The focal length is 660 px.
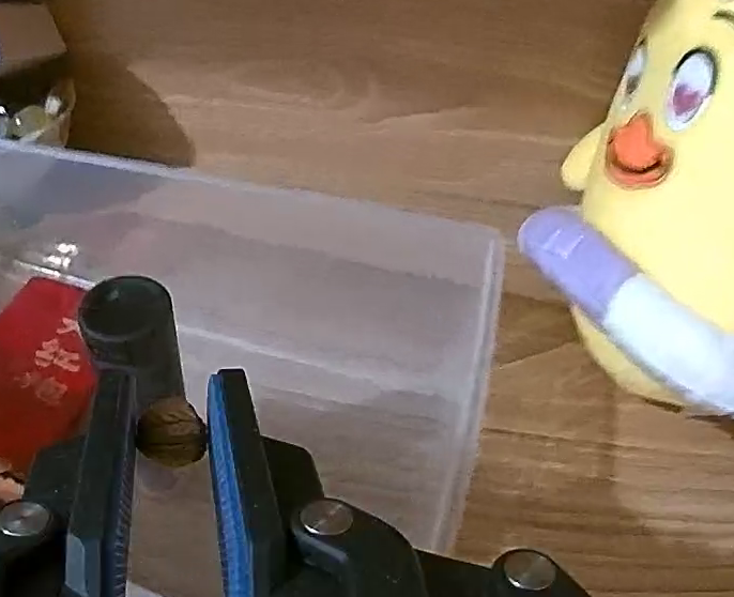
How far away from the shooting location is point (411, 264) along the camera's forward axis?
0.252 meters

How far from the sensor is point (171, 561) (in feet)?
0.681

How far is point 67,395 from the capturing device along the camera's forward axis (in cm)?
23.8

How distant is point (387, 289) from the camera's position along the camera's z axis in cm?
26.2

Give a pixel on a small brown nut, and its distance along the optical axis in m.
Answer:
(172, 437), 0.114 m

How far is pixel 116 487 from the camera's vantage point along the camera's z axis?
80 mm

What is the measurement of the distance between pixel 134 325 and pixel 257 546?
0.102 meters

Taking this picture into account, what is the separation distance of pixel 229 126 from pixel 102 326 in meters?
0.239

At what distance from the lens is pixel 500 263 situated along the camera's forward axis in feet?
0.734

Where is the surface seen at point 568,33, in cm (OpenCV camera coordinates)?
(11.1, -12.8, 31.0)

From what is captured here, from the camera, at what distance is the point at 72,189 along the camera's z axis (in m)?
0.261

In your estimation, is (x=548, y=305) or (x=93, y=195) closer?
(x=93, y=195)

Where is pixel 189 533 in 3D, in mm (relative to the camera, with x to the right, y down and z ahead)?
(-58, 84, 217)

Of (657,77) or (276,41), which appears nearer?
(657,77)

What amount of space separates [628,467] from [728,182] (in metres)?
0.118

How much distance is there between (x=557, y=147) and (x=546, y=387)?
14.0cm

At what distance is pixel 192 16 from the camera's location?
12.98 inches

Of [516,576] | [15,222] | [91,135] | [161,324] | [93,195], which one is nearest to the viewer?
[516,576]
